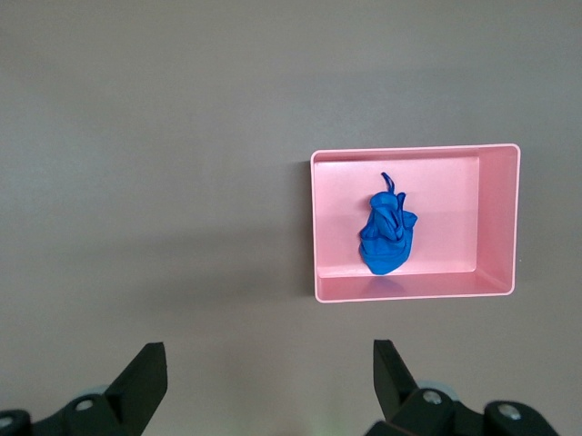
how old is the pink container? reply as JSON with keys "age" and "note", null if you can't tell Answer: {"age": null, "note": "can't tell its age from a photo"}
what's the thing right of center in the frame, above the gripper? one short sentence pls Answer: It's a pink rectangular open-top bin.
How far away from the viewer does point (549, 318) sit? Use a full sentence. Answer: As far as I can tell, point (549, 318) is 0.65m from the camera.
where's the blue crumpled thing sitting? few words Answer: inside the pink bin
